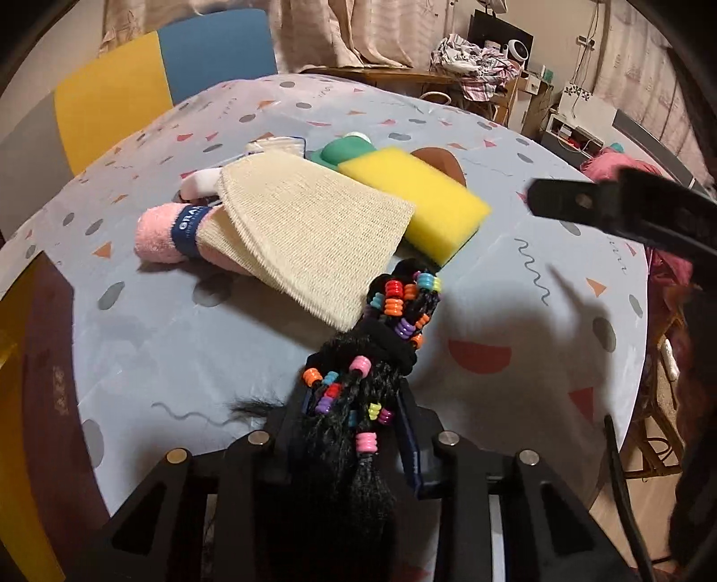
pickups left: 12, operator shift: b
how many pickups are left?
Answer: 12 pickups
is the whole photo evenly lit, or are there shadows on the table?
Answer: it's not even, there are dark shadows on the tabletop near the gripper.
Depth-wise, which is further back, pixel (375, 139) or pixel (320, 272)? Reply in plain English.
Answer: Pixel (375, 139), by depth.
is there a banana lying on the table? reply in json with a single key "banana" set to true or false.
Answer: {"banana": false}
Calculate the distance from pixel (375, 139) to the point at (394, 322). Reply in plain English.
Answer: Somewhere around 30.4 cm.
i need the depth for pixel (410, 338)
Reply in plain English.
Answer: Close to 11.9 cm.
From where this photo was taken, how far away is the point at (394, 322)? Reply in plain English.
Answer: It's 11.8 cm away.
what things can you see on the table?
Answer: there's a yellow sponge, a cream cloth, a rolled pink cloth with a dark band, some black hair with colorful beads, and a few green, brown and white items behind them.
